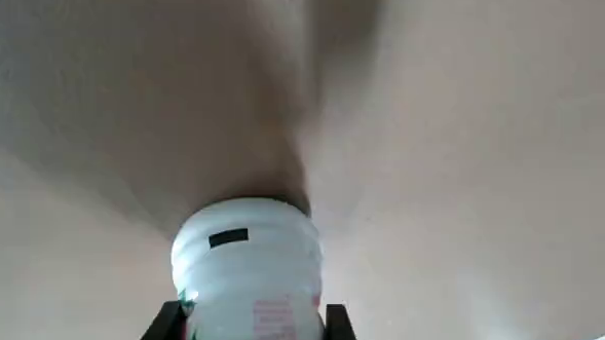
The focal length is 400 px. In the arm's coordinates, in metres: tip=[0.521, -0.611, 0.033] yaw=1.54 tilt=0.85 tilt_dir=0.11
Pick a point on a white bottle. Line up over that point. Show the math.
White bottle: at (246, 256)
Spot straight below the gripper: (246, 235)
Error right in the picture ≈ -0.001 m
Error up in the picture ≈ 0.027 m (as if seen from straight overhead; perspective puts the point's pixel below the landing spot)
Picture right, in the arm's axes = (cos(yaw), sin(yaw)) = (cos(1.54), sin(1.54)) = (0.031, 1.000)
Picture up, in the arm's axes = (-sin(yaw), cos(yaw)) = (-1.000, 0.031)
Move = error right × picture right + error up × picture up = -0.001 × (0.031, 1.000) + 0.027 × (-1.000, 0.031) = (-0.027, 0.000) m
Goal = tip + move = (0.521, -0.611) + (-0.027, 0.000) = (0.494, -0.611) m
Length of the move = √((-0.027)² + 0.000²) = 0.027 m
Already lined up (within 0.02 m)? 0.027 ≥ 0.02, so no
